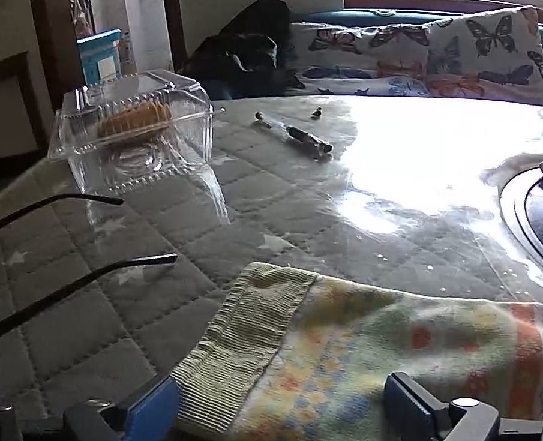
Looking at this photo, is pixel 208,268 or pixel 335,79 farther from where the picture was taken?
Pixel 335,79 is more distant.
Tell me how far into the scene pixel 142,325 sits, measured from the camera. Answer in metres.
Approximately 0.21 m.
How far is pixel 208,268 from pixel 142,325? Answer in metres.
0.05 m or so.
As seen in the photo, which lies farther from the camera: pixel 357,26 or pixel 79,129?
Pixel 357,26 is further away.
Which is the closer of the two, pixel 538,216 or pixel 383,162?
Going with pixel 538,216.
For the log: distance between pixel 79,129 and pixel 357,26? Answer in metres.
Around 1.77 m, point to point.
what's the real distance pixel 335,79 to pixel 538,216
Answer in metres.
I get 1.56 m.
